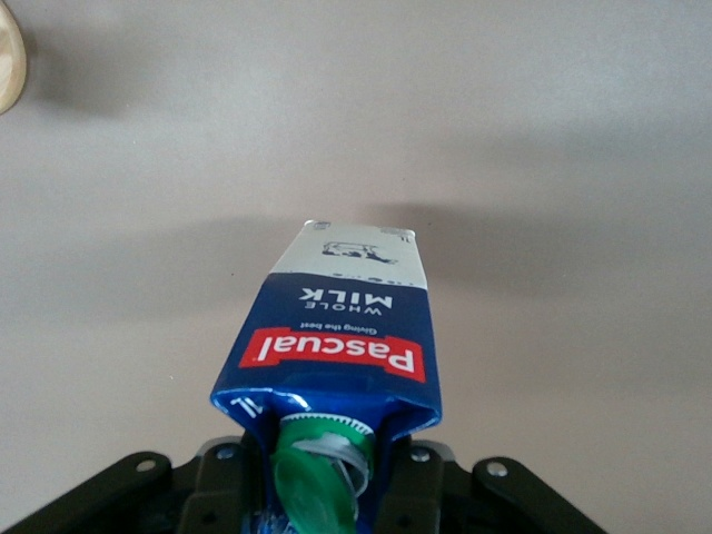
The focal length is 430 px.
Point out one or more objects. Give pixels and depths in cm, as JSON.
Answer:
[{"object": "milk", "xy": [339, 346], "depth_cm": 12.9}]

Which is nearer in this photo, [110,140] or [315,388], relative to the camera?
[315,388]

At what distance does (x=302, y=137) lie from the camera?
41.9 centimetres

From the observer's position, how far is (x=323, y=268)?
17.8 centimetres

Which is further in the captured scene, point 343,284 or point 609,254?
point 609,254

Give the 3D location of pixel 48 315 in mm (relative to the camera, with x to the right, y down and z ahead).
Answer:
(-356, 50, 489)

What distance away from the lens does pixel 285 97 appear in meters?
0.407

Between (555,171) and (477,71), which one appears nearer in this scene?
(477,71)

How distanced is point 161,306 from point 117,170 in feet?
0.496

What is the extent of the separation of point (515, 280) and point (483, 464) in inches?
14.82

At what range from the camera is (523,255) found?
0.452 metres

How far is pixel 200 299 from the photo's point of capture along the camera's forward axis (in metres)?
0.478

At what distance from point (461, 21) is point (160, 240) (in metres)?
0.365

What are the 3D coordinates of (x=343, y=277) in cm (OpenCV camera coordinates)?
(-0.6, 0.2, 17.2)

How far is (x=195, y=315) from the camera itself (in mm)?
484

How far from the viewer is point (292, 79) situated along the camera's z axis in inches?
15.82

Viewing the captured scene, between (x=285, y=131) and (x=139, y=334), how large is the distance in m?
0.286

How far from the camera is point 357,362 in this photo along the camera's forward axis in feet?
0.403
